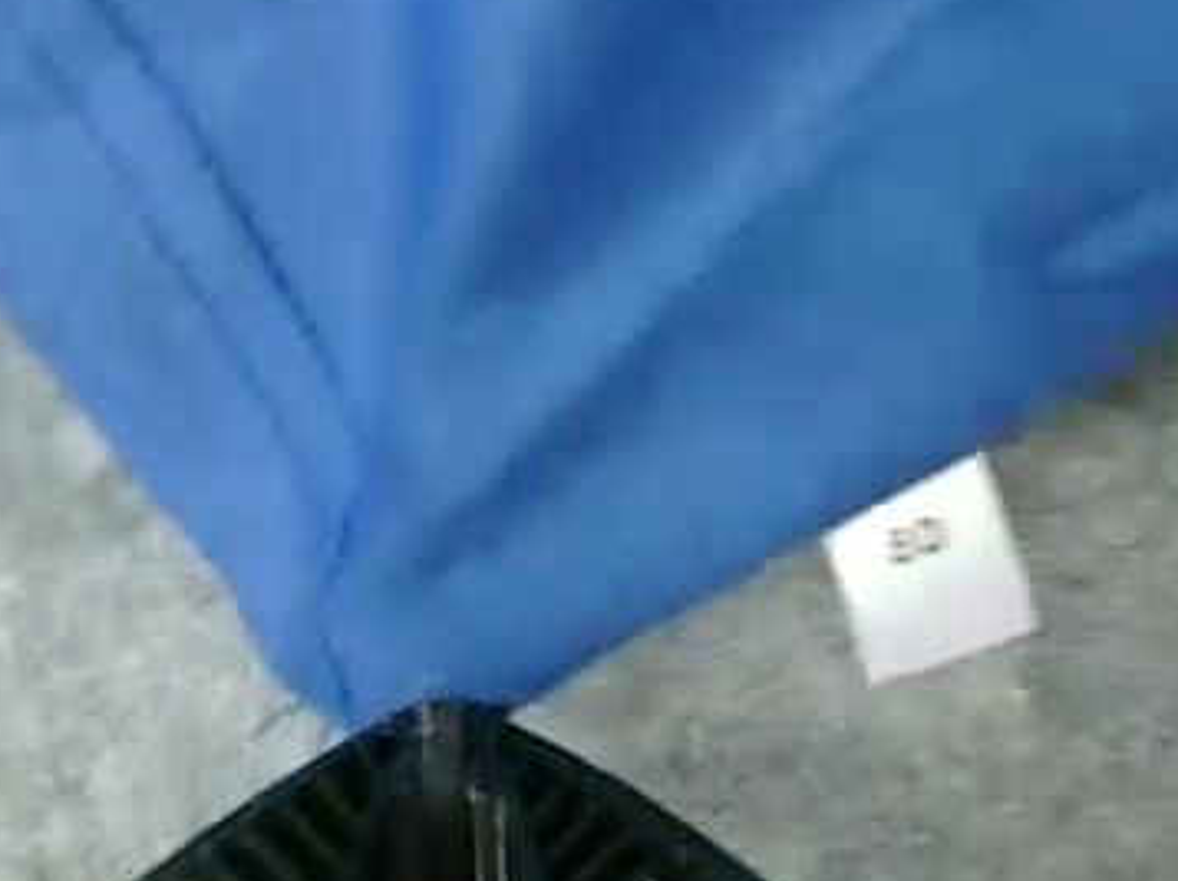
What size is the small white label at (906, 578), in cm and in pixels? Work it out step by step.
Actual span ≈ 1.7 cm
Edges: (844, 601), (1015, 540)
Span in pixels = √((1015 - 844)² + (601 - 540)²) = 182 px
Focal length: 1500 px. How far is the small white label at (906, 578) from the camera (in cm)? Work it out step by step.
Depth = focal length × actual span / span in pixels = 1500 × 1.7 / 182 = 14.0 cm
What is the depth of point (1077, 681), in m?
0.149
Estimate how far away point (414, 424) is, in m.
0.137
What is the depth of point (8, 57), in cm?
12.9
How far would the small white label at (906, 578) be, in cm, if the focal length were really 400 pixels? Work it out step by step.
Depth = focal length × actual span / span in pixels = 400 × 1.7 / 182 = 3.7 cm
